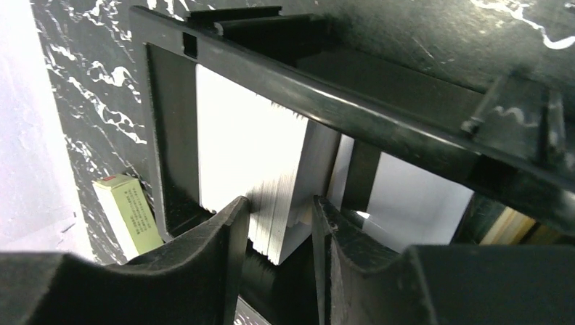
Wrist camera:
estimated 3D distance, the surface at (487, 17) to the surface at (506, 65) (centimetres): 1.9
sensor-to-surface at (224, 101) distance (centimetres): 12.9
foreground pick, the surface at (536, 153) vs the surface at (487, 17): surface at (536, 153)
